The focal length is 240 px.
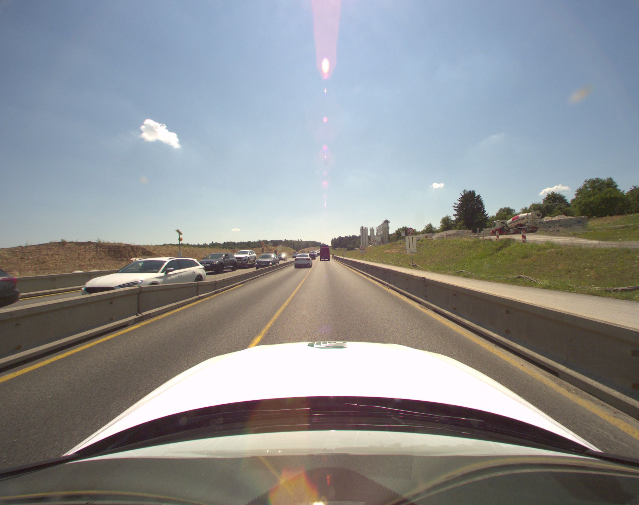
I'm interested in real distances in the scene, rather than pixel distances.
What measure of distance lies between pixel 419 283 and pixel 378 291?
236 cm

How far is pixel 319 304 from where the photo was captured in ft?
23.6

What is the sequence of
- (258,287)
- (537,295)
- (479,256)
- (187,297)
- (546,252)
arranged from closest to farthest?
(187,297) → (537,295) → (258,287) → (546,252) → (479,256)

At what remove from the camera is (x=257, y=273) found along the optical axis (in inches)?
603

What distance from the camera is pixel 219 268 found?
1929cm

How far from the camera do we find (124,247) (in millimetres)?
52621

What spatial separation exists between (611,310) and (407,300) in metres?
4.80

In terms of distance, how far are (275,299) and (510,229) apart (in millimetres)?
55151

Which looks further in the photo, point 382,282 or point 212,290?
point 382,282

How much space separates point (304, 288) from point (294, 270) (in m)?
11.8

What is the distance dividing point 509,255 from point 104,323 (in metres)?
24.8

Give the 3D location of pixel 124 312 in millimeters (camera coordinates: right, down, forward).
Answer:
(-4355, 1317, 5227)

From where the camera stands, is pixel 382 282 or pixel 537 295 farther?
pixel 382 282

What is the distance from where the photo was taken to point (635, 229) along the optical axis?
83.2 feet

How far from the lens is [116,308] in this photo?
504 cm

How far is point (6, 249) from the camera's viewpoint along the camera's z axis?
132 feet

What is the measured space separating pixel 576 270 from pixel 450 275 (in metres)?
6.03

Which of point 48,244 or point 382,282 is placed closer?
point 382,282

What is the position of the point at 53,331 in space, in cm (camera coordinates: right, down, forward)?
(-438, 129, 387)

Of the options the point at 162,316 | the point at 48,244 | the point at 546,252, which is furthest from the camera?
the point at 48,244

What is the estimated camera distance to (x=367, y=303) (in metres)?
7.06

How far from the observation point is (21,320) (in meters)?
3.47

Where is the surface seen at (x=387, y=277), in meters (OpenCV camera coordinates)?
(2.90, 1.18, 10.93)
